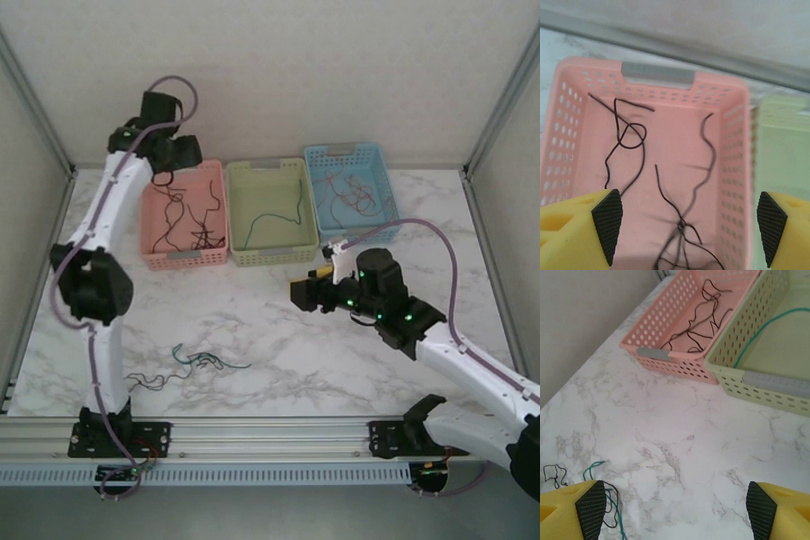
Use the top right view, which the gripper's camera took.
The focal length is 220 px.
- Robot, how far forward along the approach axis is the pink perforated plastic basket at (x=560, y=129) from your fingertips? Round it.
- 0.13 meters
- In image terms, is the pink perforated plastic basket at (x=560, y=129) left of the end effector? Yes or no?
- yes
